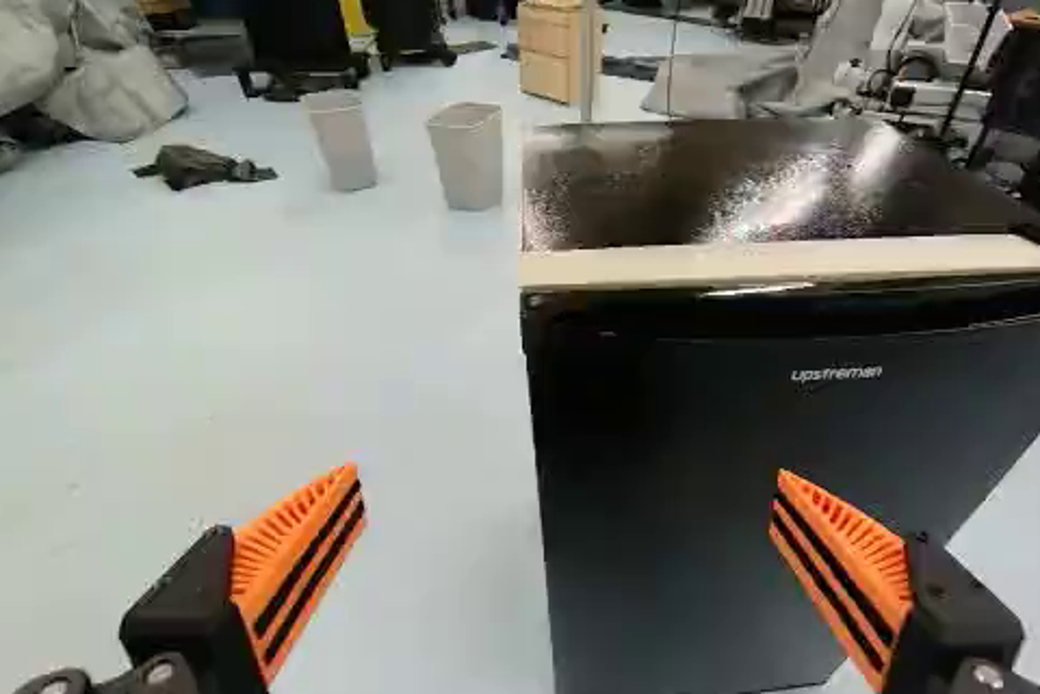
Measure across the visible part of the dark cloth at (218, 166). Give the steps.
True size ~ 68.1 cm
Edge pixels: (137, 166), (271, 166)
Size in the image = 271 - 137 = 134 px
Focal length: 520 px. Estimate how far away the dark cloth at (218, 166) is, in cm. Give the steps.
Depth = focal length * true size / size in the image = 520 * 68.1 / 134 = 264.3 cm
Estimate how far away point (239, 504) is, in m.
1.132
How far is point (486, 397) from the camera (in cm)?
138.4
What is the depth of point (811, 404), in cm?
41.8
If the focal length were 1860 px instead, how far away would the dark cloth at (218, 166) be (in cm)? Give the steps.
Depth = focal length * true size / size in the image = 1860 * 68.1 / 134 = 945.3 cm
